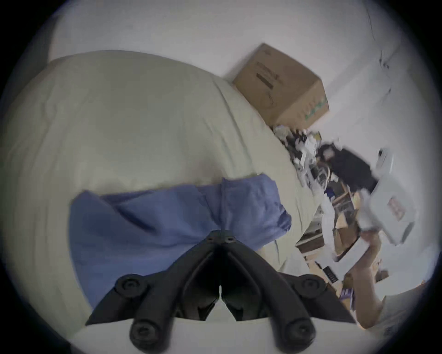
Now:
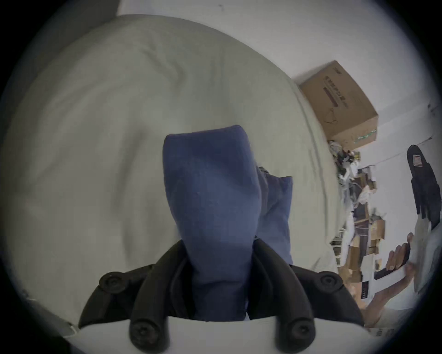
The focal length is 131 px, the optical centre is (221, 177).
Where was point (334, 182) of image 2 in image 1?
[286, 169]
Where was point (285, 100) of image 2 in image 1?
[188, 96]
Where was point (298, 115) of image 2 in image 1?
[211, 107]
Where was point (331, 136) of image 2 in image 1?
[274, 121]
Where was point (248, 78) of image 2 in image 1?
[130, 88]
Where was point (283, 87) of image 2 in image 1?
[194, 84]
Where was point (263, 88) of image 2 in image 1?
[149, 92]
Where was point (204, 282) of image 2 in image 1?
moved
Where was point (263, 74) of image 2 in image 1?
[163, 78]
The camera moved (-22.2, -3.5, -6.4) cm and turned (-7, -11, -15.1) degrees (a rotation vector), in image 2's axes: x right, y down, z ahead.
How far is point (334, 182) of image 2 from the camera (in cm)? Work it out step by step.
In image 1: (286, 169)
Lens distortion: too large to triangulate
Depth ≈ 56.0 cm
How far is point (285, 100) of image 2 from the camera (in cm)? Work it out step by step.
In image 1: (188, 96)
Lens distortion: too large to triangulate
Depth ≈ 43.7 cm
